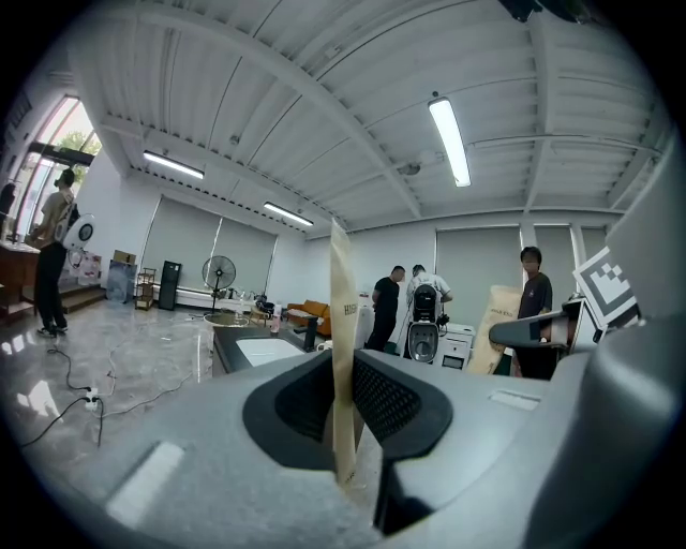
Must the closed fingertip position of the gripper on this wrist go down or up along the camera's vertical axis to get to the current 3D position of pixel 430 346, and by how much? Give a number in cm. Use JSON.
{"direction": "down", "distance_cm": 80.4}

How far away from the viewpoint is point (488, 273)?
7.619ft

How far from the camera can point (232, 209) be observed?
3.93m

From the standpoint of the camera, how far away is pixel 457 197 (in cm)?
236.6

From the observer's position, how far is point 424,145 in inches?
61.34

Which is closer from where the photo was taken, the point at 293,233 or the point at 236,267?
the point at 236,267

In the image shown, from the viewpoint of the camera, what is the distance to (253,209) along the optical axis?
4.19m

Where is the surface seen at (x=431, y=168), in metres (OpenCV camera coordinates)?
(1.264, -1.473, 1.911)

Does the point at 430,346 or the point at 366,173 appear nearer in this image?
the point at 430,346

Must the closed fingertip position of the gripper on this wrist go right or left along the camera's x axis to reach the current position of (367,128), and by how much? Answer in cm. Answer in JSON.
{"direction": "right", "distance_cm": 27.5}

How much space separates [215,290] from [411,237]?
4800 millimetres

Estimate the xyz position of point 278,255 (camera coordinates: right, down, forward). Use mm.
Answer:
(-2123, -540, 5113)

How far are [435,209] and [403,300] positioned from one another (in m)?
1.93

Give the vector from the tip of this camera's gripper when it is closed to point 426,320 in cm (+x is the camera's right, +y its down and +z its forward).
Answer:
(97.0, 51.1, 163.0)

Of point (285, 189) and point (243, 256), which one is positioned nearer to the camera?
point (285, 189)

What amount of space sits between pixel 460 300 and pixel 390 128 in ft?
9.58

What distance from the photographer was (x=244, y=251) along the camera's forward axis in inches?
173.85

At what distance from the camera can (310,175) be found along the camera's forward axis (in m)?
2.52

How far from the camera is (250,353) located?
0.65 m

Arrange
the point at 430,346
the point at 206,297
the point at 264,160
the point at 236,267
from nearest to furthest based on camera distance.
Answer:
the point at 430,346
the point at 264,160
the point at 206,297
the point at 236,267

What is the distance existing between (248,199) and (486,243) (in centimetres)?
538.4

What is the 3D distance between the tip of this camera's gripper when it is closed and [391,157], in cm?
249.3

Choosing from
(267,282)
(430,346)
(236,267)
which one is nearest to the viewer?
(430,346)

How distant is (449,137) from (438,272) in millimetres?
2383

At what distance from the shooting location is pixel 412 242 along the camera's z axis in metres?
3.30

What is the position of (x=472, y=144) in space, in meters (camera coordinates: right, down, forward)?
(1.385, -1.372, 1.178)

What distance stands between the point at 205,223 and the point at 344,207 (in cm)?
373.8
